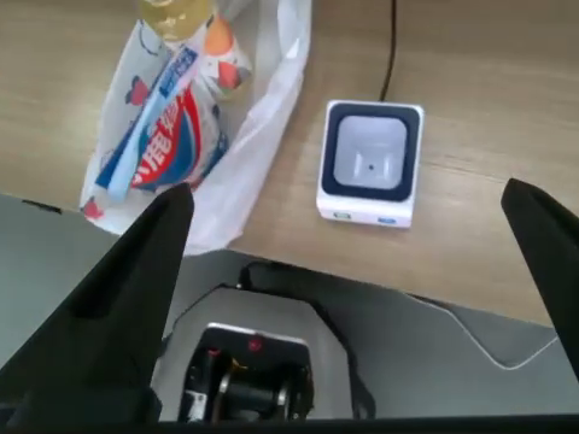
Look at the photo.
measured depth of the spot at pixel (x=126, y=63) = 407 millimetres
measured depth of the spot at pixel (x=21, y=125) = 548 millimetres
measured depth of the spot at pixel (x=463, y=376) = 1022 millimetres
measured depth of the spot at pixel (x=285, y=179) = 449 millimetres
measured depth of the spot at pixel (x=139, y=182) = 395 millimetres
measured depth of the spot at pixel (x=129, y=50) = 407 millimetres
